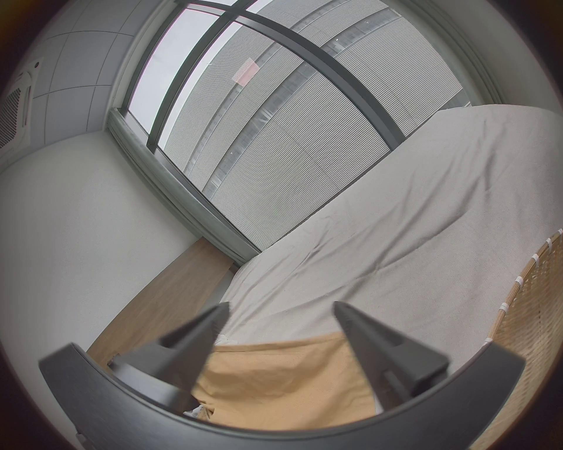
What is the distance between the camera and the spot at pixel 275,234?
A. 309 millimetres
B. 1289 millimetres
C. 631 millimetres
B. 1289 millimetres
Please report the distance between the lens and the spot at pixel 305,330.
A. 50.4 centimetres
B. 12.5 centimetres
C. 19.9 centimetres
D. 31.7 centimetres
D. 31.7 centimetres
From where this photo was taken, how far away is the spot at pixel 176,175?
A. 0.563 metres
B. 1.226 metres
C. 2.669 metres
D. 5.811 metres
B. 1.226 metres
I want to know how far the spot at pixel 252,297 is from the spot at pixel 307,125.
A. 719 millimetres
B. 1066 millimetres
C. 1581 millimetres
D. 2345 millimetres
B. 1066 millimetres
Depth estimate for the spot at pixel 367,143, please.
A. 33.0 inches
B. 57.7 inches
A. 33.0 inches
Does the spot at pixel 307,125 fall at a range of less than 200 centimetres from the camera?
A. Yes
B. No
A. Yes
